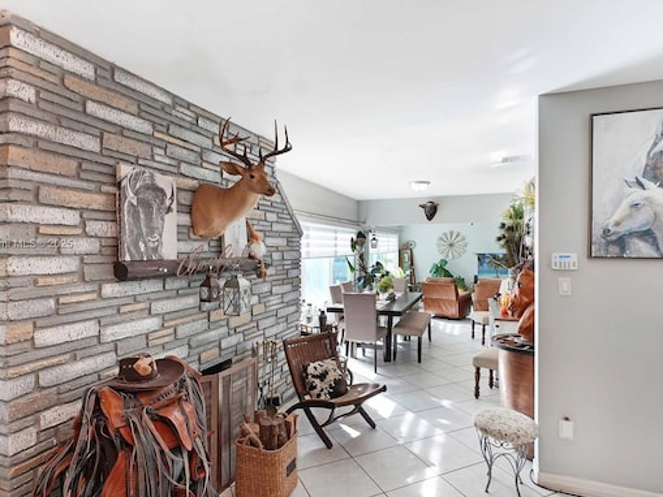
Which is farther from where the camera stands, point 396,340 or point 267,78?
point 396,340

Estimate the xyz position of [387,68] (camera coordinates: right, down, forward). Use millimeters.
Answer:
(288, -937, 2029)

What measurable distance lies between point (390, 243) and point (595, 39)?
8.74m

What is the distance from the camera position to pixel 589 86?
2.32 metres

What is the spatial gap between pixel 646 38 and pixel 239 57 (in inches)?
73.9

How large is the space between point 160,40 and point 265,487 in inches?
93.4

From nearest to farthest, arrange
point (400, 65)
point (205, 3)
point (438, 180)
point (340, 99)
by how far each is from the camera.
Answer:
point (205, 3)
point (400, 65)
point (340, 99)
point (438, 180)

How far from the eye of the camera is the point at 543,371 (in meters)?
2.51

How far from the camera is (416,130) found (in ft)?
10.3

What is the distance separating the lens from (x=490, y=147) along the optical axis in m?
3.69

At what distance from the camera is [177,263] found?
7.12 feet

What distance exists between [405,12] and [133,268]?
1.67m

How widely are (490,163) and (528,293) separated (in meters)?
1.91

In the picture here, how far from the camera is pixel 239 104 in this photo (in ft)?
8.24

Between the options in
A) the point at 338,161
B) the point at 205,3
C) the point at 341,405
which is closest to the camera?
the point at 205,3

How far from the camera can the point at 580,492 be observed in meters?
2.39

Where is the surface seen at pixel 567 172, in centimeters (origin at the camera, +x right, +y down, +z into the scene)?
(145, -47, 243)

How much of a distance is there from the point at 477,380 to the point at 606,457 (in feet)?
4.88

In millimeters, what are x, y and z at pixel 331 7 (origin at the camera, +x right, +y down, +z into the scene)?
(-2, -935, 1503)

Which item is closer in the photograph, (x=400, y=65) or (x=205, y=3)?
(x=205, y=3)

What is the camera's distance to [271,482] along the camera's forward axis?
222cm

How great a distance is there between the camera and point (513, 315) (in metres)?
3.13
